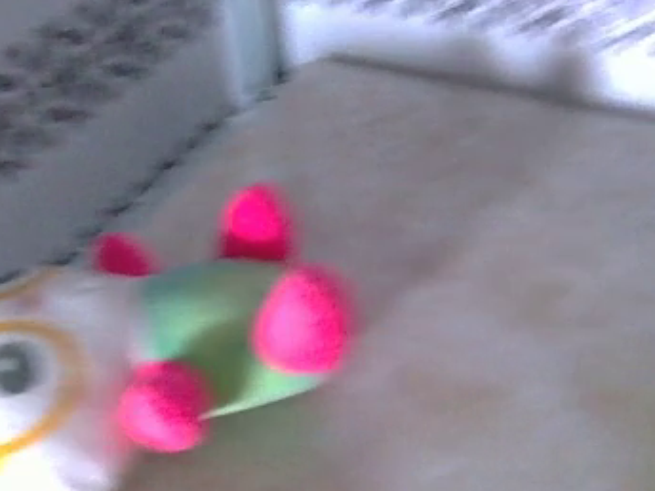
Prompt: In the actual world, the spot at (555,316) is how far from the spot at (621,379)? Reply in plain English.
Response: The straight-line distance between the spot at (555,316) and the spot at (621,379) is 4.8 centimetres.

Prompt: How much extra distance from the camera does the spot at (113,231) have compared with the spot at (621,379)? Reply in plain English.
Response: The distance from the camera to the spot at (113,231) minus the distance to the spot at (621,379) comes out to 16.8 centimetres.

Prompt: Say the depth of the spot at (27,231). Reply in plain English.
Response: The distance between the camera and the spot at (27,231) comes out to 46.8 centimetres.

Prompt: Estimate the distance from the camera to the spot at (193,351). Reply in plain English.
Response: The spot at (193,351) lies at roughly 30.0 centimetres from the camera.

Prompt: Looking at this photo, what's the depth of the spot at (556,149)? Reply in plain English.
Response: The photo places the spot at (556,149) at a depth of 48.7 centimetres.

Prompt: Between the spot at (221,333) and the spot at (555,316), what's closest to the camera? Reply in plain English.
Response: Of the spot at (221,333) and the spot at (555,316), the shallower in depth is the spot at (221,333).

